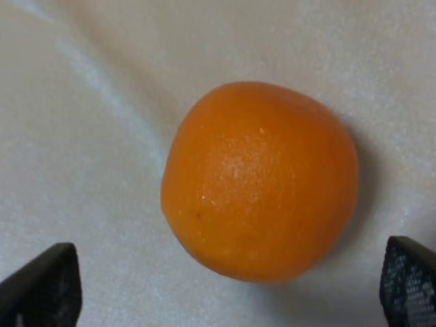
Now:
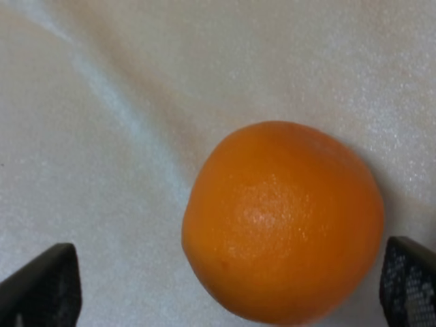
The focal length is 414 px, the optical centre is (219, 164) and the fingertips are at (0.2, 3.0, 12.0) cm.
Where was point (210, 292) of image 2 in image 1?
[189, 250]
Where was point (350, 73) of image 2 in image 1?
[323, 38]
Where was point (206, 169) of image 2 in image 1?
[182, 128]
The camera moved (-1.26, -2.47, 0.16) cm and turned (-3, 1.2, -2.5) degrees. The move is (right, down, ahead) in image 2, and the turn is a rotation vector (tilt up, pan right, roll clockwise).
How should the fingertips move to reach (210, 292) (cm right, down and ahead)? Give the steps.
In image 1: (189, 250)
Lens distortion: small
Without the rotation = (189, 250) rotated by (3, -1.2, 2.5) degrees = (177, 226)
Disparity in y = 226 - 292 = -66 px
Pixels from centre = 226 - 164 = 62 px
Depth = (focal length × move down - pixels from centre × move ahead) / disparity = (414 × (-2.47) - 62 × 0.16) / (-66) = (-1022.58 - 9.92) / (-66) = -1032.5 / (-66) = 15.6 cm
Right of the camera = (x - centre x) × depth / focal length = (210 - 219) × 15.6 / 414 = -0.3 cm
Down from the camera = (y - centre y) × depth / focal length = (292 - 164) × 15.6 / 414 = 4.8 cm
From the fingertips = (right, down, depth) - fingertips = (-0.3, 4.8, 15.6) - (0.2, 3.0, 12.0) = (-0.5, 1.8, 3.6) cm
Between the fingers? no
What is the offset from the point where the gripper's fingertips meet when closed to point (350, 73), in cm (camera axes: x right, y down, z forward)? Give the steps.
In image 1: (323, 38)
Lens distortion: small
Without the rotation = (323, 38) rotated by (3, -1.2, 2.5) degrees = (321, 19)
Disparity in y = 19 - 73 = -54 px
Pixels from centre = 19 - 164 = -145 px
Depth = (focal length × move down - pixels from centre × move ahead) / disparity = (414 × (-2.47) - (-145) × 0.16) / (-54) = (-1022.58 - (-23.2)) / (-54) = -999.38 / (-54) = 18.5 cm
Right of the camera = (x - centre x) × depth / focal length = (350 - 219) × 18.5 / 414 = 5.9 cm
Down from the camera = (y - centre y) × depth / focal length = (73 - 164) × 18.5 / 414 = -4.1 cm
From the fingertips = (right, down, depth) - fingertips = (5.9, -4.1, 18.5) - (0.2, 3.0, 12.0) = (5.7, -7.1, 6.5) cm
Between the fingers? no
